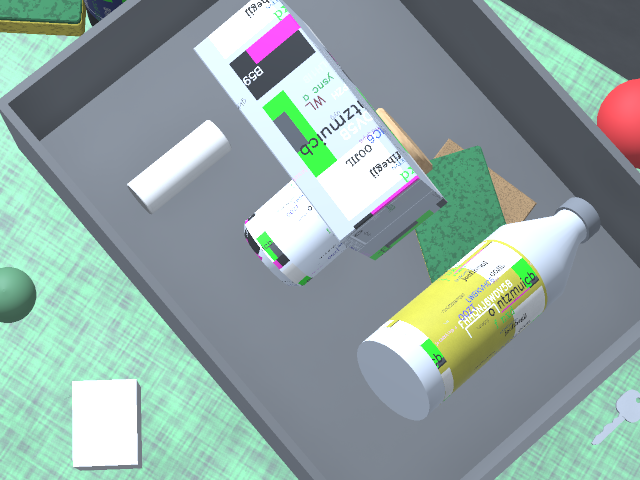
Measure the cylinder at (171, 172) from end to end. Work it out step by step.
True size ~ 7.8 cm
Opposite edges: (137, 200), (221, 133)
Size in pixels = sqrt((221 - 137)**2 + (200 - 133)**2) = 107 px
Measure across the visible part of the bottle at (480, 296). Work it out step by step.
True size ~ 6.0 cm
Opposite edges: (453, 266), (515, 335)
Size in pixels = sqrt((515 - 453)**2 + (335 - 266)**2) = 93 px
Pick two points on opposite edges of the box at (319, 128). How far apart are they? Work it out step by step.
True size ~ 18.3 cm
Opposite edges: (231, 17), (405, 236)
Size in pixels = sqrt((405 - 231)**2 + (236 - 17)**2) = 280 px
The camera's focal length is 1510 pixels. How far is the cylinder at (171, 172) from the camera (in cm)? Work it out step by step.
Depth = focal length * true size / size in pixels = 1510 * 7.8 / 107 = 110.1 cm
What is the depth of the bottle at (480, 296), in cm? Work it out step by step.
Depth = focal length * true size / size in pixels = 1510 * 6.0 / 93 = 97.4 cm
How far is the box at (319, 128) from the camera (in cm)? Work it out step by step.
Depth = focal length * true size / size in pixels = 1510 * 18.3 / 280 = 98.7 cm
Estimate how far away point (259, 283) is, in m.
1.106
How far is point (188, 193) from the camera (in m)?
1.116
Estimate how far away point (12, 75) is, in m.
1.128
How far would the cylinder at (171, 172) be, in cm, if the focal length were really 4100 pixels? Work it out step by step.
Depth = focal length * true size / size in pixels = 4100 * 7.8 / 107 = 298.9 cm
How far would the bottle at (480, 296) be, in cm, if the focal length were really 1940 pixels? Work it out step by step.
Depth = focal length * true size / size in pixels = 1940 * 6.0 / 93 = 125.2 cm
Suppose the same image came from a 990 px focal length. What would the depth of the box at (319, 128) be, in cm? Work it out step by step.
Depth = focal length * true size / size in pixels = 990 * 18.3 / 280 = 64.7 cm
